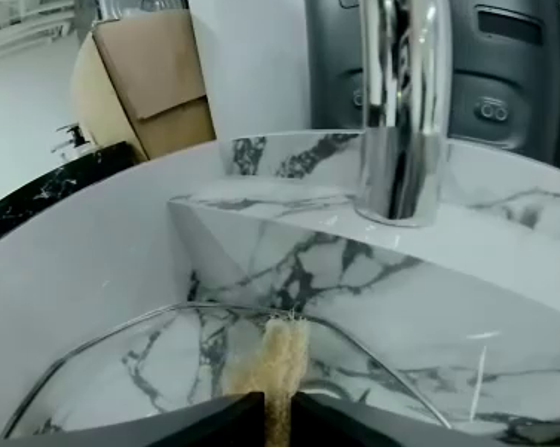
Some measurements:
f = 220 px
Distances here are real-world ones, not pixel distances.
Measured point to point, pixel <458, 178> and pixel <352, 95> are 16 inches apart.
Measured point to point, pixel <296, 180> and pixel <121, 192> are 6 inches apart.
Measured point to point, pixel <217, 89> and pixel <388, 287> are 25 inches apart.
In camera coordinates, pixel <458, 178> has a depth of 5 inches.
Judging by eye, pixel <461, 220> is 5 inches from the camera.
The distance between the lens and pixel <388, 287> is 4 inches.
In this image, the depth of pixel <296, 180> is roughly 8 inches.
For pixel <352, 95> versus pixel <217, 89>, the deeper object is pixel <217, 89>.
